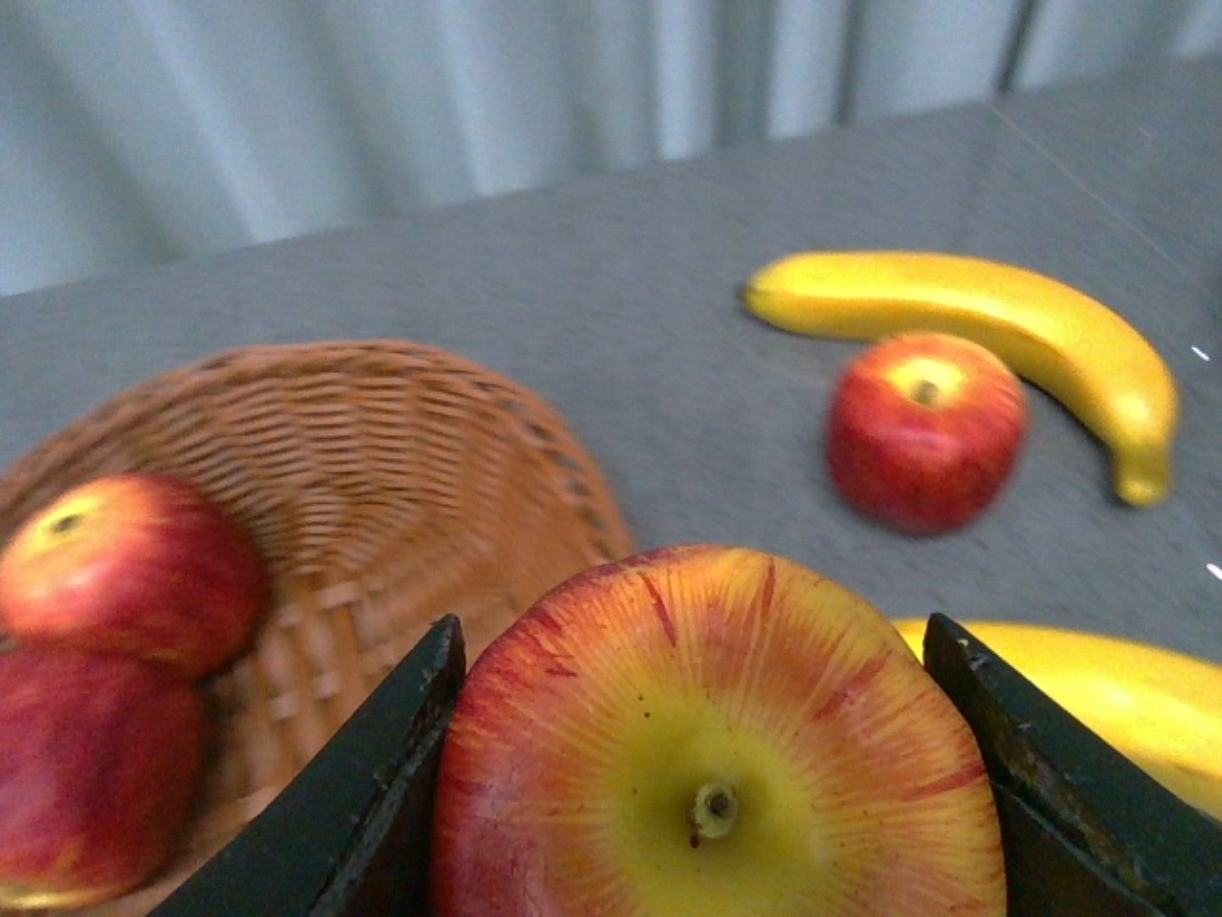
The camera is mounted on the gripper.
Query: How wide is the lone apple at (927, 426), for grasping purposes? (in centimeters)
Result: around 6.5 cm
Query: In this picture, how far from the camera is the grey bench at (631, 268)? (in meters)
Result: around 0.421 m
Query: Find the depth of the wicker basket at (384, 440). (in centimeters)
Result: around 29.6 cm
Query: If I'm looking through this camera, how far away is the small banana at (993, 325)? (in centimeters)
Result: around 33.1 cm
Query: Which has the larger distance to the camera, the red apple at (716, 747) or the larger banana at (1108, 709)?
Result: the larger banana
